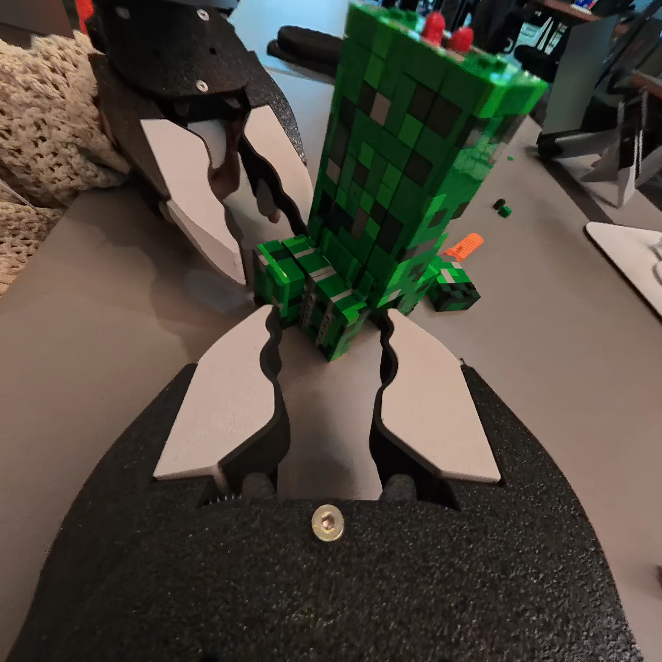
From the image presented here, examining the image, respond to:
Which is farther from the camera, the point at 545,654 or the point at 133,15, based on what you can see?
the point at 133,15

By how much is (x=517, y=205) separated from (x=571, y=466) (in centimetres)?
32.2

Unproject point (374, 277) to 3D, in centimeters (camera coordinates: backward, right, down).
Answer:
(-13.9, 2.2, -2.7)

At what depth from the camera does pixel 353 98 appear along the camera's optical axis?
0.108m

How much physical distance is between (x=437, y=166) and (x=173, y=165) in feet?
0.430

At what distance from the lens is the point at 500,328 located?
231 mm

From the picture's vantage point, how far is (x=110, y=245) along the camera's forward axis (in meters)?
0.196

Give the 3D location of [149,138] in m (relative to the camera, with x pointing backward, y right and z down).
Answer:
(-0.140, -0.091, -0.097)

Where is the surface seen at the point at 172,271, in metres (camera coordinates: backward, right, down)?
(-0.195, -0.111, -0.041)

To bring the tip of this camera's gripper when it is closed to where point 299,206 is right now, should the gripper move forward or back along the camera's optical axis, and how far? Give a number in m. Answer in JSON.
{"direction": "forward", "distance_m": 0.030}

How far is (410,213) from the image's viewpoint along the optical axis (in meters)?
0.109

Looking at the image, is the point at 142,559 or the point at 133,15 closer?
the point at 142,559

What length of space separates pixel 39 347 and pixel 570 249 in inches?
19.00

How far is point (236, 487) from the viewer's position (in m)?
0.066

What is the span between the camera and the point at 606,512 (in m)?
0.164

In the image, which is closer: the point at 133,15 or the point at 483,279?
the point at 133,15

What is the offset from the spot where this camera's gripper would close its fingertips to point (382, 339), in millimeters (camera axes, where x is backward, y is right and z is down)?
(19, 23, 13)

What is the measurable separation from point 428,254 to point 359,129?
6.2cm

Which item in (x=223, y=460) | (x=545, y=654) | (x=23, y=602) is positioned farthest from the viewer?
(x=23, y=602)

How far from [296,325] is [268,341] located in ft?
0.296

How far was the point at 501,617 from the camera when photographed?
40 mm

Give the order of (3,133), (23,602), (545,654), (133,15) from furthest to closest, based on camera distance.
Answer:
(3,133), (133,15), (23,602), (545,654)

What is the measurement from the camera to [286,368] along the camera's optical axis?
17.3 cm

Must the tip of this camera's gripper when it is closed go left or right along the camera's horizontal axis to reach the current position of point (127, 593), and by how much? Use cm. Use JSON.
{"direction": "left", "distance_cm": 3.1}

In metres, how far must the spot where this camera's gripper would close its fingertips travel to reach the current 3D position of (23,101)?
0.257

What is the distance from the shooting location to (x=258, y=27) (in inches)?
25.34
